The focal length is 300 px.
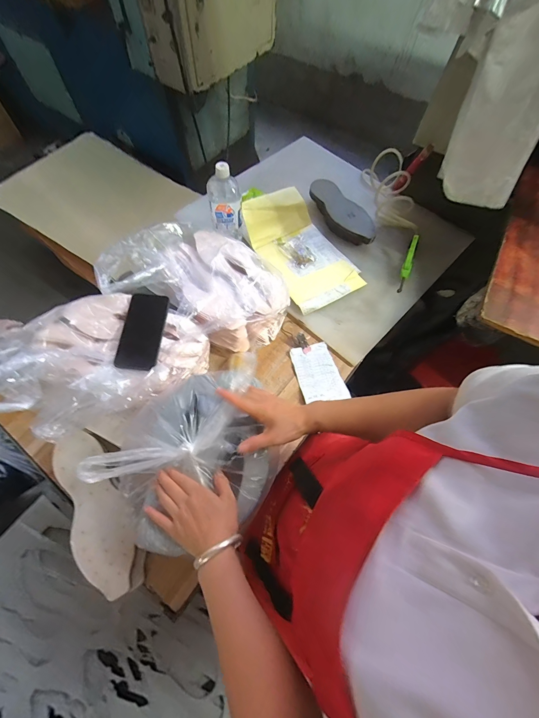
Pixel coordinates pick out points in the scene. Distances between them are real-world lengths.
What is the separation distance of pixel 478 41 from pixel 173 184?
1.291 m

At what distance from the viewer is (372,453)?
1.031ft

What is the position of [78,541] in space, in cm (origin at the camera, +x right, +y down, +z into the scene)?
(-32.4, 31.0, 51.5)

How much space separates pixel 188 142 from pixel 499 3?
4.256ft

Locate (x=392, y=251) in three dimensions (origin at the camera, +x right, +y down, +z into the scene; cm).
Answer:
(34.8, -30.2, 85.4)

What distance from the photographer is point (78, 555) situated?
1.664ft

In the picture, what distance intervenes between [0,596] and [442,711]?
0.993 meters

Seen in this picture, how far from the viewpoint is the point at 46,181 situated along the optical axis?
1339 mm

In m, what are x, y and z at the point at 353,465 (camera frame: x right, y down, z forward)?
(0.089, 0.114, 0.323)

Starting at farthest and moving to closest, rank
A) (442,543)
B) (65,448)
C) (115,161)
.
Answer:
(115,161), (65,448), (442,543)

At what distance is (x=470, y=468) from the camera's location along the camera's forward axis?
0.769ft

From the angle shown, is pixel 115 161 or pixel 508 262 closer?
pixel 508 262

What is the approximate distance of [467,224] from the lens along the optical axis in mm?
879

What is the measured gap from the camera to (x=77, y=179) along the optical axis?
138.2cm

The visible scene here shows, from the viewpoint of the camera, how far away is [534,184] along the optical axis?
71.5 cm

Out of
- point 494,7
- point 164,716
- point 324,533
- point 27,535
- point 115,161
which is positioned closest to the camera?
point 324,533

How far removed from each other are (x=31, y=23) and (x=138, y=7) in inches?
29.63

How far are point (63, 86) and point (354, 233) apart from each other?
5.563ft

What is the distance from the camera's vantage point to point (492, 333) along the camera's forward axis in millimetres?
575

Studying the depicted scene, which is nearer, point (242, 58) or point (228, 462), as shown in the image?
point (228, 462)

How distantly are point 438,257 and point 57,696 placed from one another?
56.93 inches

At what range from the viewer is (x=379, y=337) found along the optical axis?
2.468 feet
